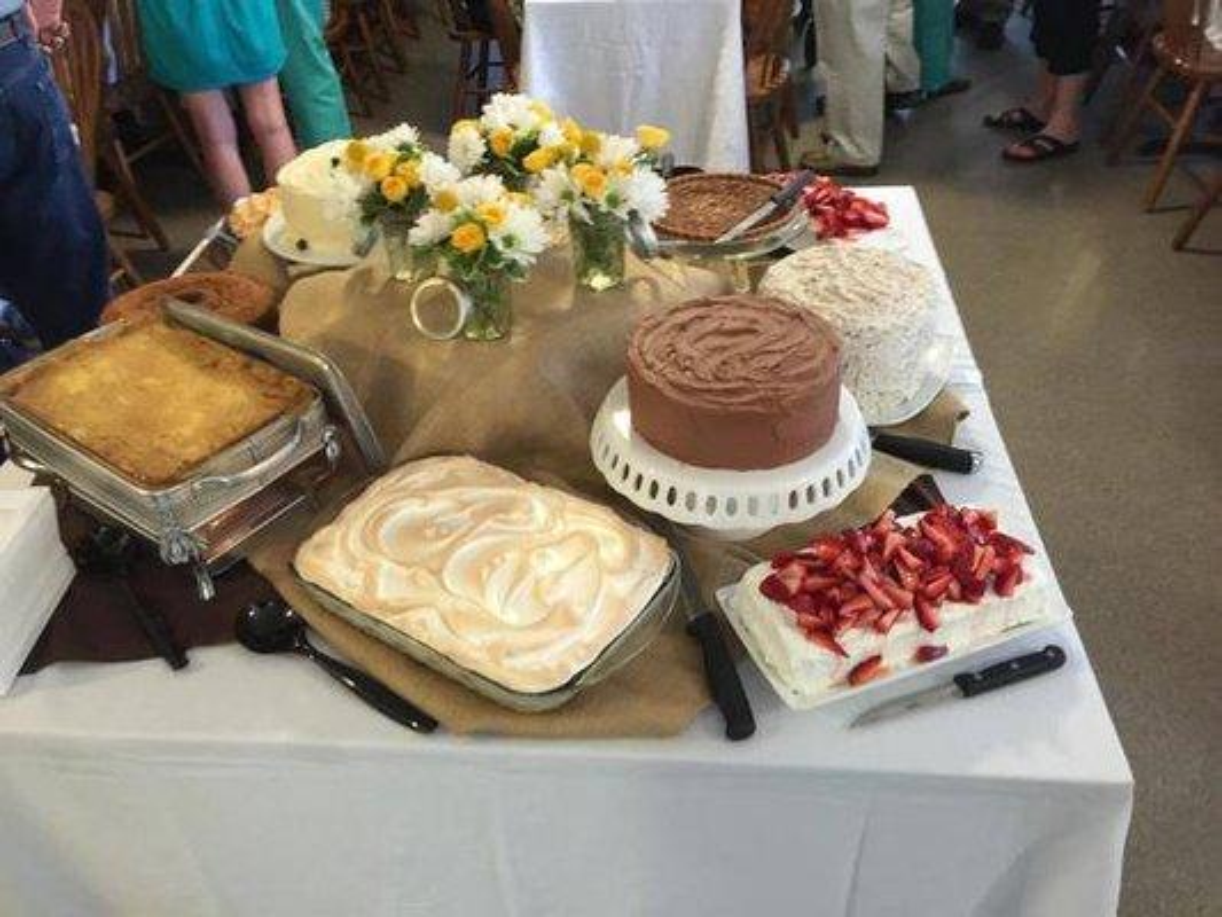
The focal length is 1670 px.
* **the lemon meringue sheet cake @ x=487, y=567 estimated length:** 0.34 meters
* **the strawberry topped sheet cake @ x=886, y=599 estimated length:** 0.30 meters
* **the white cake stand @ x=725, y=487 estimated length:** 0.27 meters
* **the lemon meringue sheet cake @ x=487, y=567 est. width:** 0.20 meters
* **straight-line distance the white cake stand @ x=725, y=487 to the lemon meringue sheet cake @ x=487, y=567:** 0.25 meters
